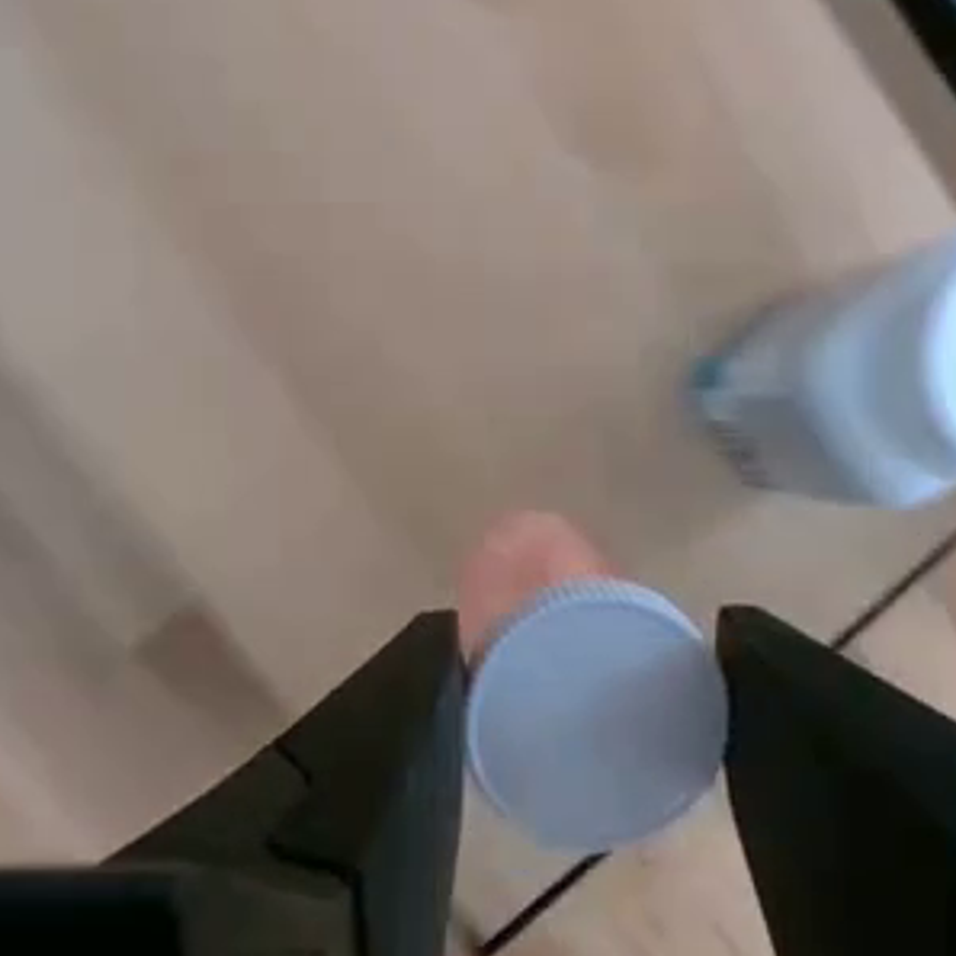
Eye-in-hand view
<question>The white cap less wide than 5.3 cm?</question>
<answer>yes</answer>
<question>Compare the white cap with the larger white bottle: which one is closer to the camera? Tell me briefly.</question>
<answer>The white cap is closest.</answer>
